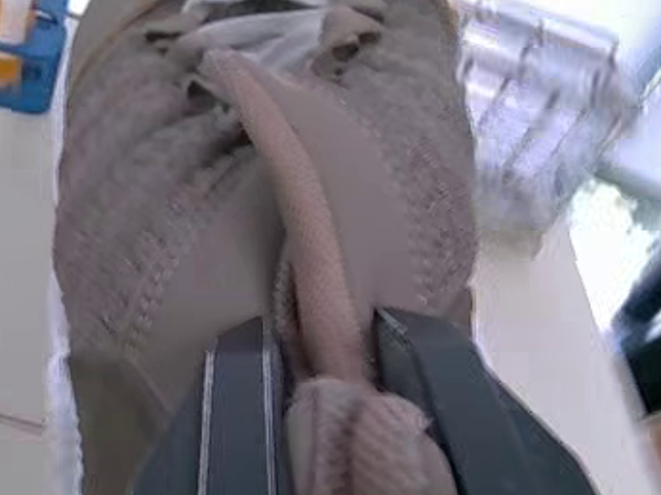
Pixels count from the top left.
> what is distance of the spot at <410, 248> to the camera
Roughly 4.7 in
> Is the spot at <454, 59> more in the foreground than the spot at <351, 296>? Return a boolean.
False
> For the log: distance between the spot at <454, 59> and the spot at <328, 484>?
Roughly 5.4 in
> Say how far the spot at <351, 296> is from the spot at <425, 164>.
Roughly 1.9 in
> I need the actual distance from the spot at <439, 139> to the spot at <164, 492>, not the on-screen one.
Roughly 4.0 in
